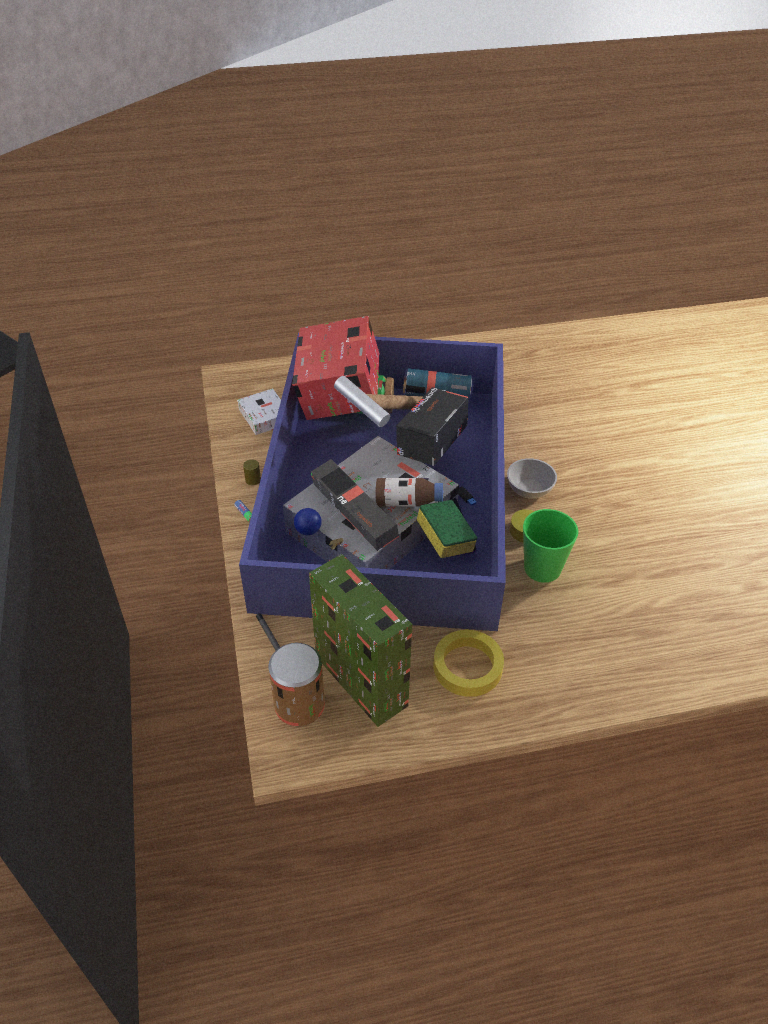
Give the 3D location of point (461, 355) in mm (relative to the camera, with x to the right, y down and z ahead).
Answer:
(151, -306, 1776)

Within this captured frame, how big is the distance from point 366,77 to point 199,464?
3.273m

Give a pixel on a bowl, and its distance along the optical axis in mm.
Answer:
(531, 478), 1666 mm

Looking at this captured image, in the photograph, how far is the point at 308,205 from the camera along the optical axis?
4.163m

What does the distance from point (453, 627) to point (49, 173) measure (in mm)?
3845

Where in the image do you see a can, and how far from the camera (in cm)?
[297,684], 123.6 cm

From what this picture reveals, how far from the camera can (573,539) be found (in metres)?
1.459

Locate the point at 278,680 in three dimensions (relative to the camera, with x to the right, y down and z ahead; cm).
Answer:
(-14.4, 23.0, 124.1)

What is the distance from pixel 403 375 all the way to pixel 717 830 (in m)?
1.289

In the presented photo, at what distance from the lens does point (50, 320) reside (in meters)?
3.520

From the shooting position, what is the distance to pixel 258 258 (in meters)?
3.843

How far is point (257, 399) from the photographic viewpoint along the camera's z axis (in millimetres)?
1785

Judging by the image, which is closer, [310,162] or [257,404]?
[257,404]

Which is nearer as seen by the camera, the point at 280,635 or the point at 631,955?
the point at 280,635

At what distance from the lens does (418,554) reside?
5.052ft

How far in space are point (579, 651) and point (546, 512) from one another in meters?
0.231

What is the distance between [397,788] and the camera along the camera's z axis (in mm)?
2184

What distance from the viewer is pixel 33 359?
177.4 centimetres
